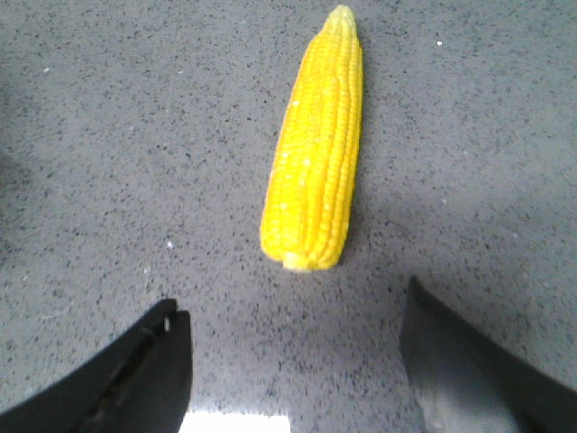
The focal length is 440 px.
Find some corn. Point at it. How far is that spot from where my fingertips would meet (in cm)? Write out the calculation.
Where the fingertips would meet: pixel (296, 327), depth ≈ 11.7 cm
Corn: pixel (311, 182), depth ≈ 25.3 cm
Ahead = object depth − fingertip depth = 25.3 − 11.7 = 13.6 cm
Right of the fingertips ≈ 1.2 cm
Down from the fingertips ≈ -4.5 cm
Straight-line distance = √(ahead² + right² + down²) = √(13.6² + 1.2² + (-4.5)²) = 14.4 cm
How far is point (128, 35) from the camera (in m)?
0.343
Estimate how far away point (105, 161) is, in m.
0.312
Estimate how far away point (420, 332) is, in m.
0.101
